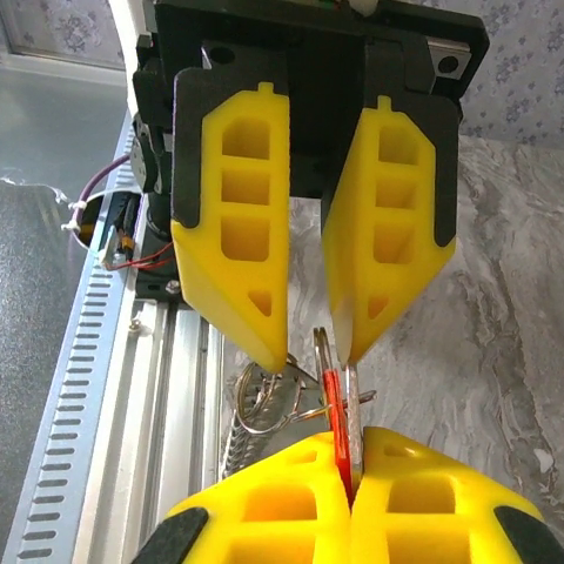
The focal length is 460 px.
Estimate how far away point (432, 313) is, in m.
0.499
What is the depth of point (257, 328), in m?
0.100
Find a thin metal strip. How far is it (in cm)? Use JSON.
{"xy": [46, 517], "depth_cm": 30.6}
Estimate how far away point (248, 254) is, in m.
0.109
